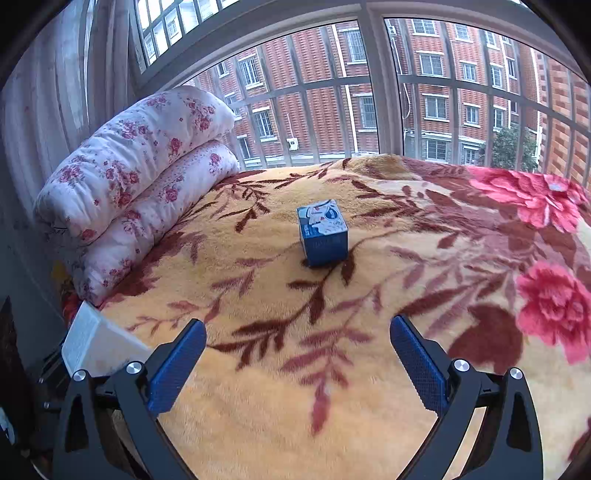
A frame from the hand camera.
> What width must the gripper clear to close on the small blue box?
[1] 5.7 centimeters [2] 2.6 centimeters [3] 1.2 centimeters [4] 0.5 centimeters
1
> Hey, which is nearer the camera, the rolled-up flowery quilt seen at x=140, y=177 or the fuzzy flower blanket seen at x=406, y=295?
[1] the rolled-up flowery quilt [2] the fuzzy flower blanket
2
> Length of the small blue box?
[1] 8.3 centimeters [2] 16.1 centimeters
1
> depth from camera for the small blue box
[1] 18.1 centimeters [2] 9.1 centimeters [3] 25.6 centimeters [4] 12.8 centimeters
3
